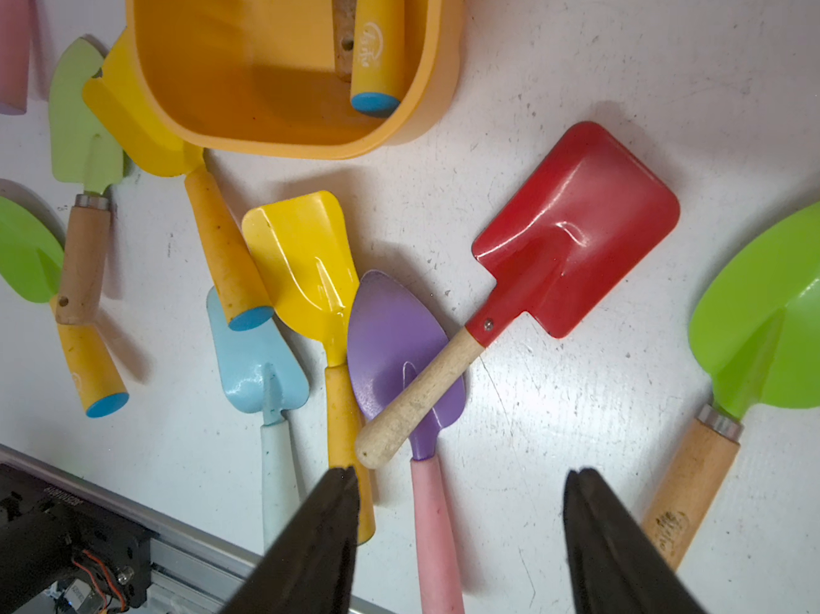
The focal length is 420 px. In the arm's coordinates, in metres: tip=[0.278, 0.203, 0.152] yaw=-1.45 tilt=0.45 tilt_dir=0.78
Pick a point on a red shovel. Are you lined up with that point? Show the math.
Red shovel: at (590, 213)
Going straight down, the gripper lands at: (545, 326)
Error right in the image ≈ 0.021 m
Error up in the image ≈ 0.059 m
Image right, in the arm's axes = (cos(yaw), sin(yaw)) = (cos(-1.45), sin(-1.45)) = (0.121, -0.993)
Image up, in the arm's axes = (-sin(yaw), cos(yaw)) = (0.993, 0.121)
Move = error right × image right + error up × image up = 0.021 × (0.121, -0.993) + 0.059 × (0.993, 0.121) = (0.061, -0.014) m
Goal = tip + move = (0.278, 0.203) + (0.061, -0.014) = (0.339, 0.189) m
Distance to move = √(0.061² + (-0.014)²) = 0.063 m
Lined up (within 0.02 m)? 0.063 ≥ 0.02, so no
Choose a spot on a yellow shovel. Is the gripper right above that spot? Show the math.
Yellow shovel: at (297, 240)
Going straight down, the gripper lands at: (545, 326)
Error right in the image ≈ -0.151 m
Error up in the image ≈ 0.042 m
Image right, in the arm's axes = (cos(yaw), sin(yaw)) = (cos(-1.45), sin(-1.45)) = (0.121, -0.993)
Image up, in the arm's axes = (-sin(yaw), cos(yaw)) = (0.993, 0.121)
Move = error right × image right + error up × image up = -0.151 × (0.121, -0.993) + 0.042 × (0.993, 0.121) = (0.023, 0.155) m
Goal = tip + move = (0.278, 0.203) + (0.023, 0.155) = (0.301, 0.358) m
Distance to move = √(0.023² + 0.155²) = 0.157 m
Lined up (within 0.02 m)? 0.157 ≥ 0.02, so no
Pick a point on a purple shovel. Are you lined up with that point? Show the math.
Purple shovel: at (397, 333)
Going straight down, the gripper lands at: (545, 326)
Error right in the image ≈ -0.086 m
Error up in the image ≈ -0.008 m
Image right, in the arm's axes = (cos(yaw), sin(yaw)) = (cos(-1.45), sin(-1.45)) = (0.121, -0.993)
Image up, in the arm's axes = (-sin(yaw), cos(yaw)) = (0.993, 0.121)
Move = error right × image right + error up × image up = -0.086 × (0.121, -0.993) + (-0.008) × (0.993, 0.121) = (-0.018, 0.084) m
Goal = tip + move = (0.278, 0.203) + (-0.018, 0.084) = (0.260, 0.287) m
Distance to move = √((-0.018)² + 0.084²) = 0.086 m
Lined up (within 0.02 m)? 0.086 ≥ 0.02, so no
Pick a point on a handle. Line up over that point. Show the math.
Handle: at (0, 83)
Going straight down, the gripper lands at: (545, 326)
Error right in the image ≈ -0.376 m
Error up in the image ≈ 0.139 m
Image right, in the arm's axes = (cos(yaw), sin(yaw)) = (cos(-1.45), sin(-1.45)) = (0.121, -0.993)
Image up, in the arm's axes = (-sin(yaw), cos(yaw)) = (0.993, 0.121)
Move = error right × image right + error up × image up = -0.376 × (0.121, -0.993) + 0.139 × (0.993, 0.121) = (0.093, 0.390) m
Goal = tip + move = (0.278, 0.203) + (0.093, 0.390) = (0.371, 0.593) m
Distance to move = √(0.093² + 0.390²) = 0.401 m
Lined up to begin with (within 0.02 m)? 0.401 ≥ 0.02, so no
